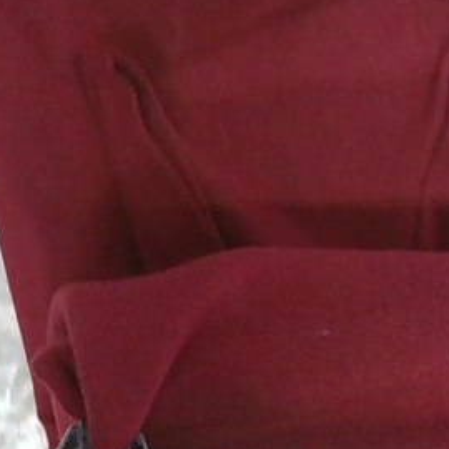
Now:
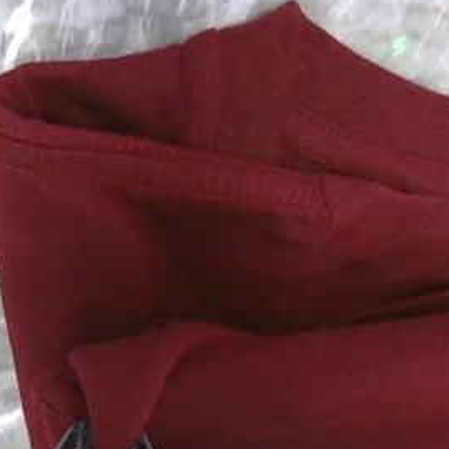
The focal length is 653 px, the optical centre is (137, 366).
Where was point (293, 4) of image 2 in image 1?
out of view
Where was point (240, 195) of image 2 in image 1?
out of view
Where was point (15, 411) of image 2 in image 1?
out of view
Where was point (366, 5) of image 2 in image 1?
out of view
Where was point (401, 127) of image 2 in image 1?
out of view
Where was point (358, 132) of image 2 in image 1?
out of view
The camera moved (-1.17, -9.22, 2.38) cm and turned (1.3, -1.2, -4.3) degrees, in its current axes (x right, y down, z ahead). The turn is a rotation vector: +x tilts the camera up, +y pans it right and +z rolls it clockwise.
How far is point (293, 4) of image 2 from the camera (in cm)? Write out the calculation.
Match in image 1: out of view, so can't triangulate
Depth ≈ 14.1 cm
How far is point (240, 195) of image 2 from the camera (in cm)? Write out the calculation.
Match in image 1: out of view, so can't triangulate
Depth ≈ 15.5 cm
